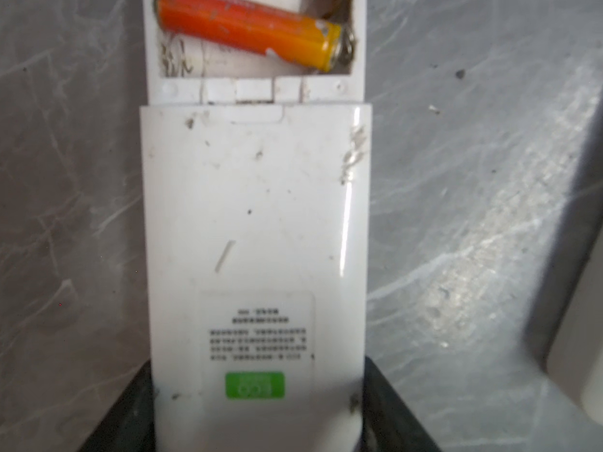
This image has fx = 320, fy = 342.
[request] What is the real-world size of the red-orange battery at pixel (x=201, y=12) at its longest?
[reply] 4.7 centimetres
